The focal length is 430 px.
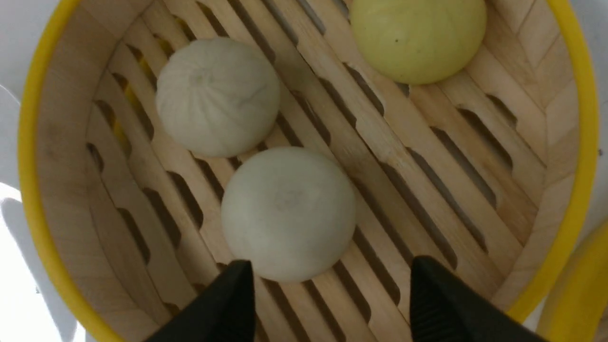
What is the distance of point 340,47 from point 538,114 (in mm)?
96

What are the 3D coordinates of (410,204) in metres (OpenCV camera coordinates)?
(0.043, 0.011, 0.192)

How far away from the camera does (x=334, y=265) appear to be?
0.610ft

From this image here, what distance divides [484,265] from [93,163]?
18.7 centimetres

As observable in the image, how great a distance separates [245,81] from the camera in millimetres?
180

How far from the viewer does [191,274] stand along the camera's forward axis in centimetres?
19.4

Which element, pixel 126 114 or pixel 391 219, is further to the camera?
pixel 126 114

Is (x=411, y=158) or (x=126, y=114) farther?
(x=126, y=114)

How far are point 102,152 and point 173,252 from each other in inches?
2.51

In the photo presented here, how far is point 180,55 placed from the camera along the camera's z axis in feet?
0.61

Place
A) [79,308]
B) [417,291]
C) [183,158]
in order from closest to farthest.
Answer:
1. [417,291]
2. [79,308]
3. [183,158]

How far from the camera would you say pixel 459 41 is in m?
0.18

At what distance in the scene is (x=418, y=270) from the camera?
4.23 inches

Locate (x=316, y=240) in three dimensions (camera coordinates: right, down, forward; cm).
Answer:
(0.1, 2.3, 16.1)

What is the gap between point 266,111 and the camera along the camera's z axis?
0.19m

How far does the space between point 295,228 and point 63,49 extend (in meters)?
0.14

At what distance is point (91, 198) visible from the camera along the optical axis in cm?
20.8

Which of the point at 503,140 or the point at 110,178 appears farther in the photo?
the point at 110,178

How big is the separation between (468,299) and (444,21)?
12.5cm

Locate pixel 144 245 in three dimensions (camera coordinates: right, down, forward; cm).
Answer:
(-7.9, 3.1, 20.2)

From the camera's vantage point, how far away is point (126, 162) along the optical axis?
21.2 centimetres

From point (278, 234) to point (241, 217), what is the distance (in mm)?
16

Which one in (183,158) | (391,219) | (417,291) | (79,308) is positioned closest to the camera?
(417,291)
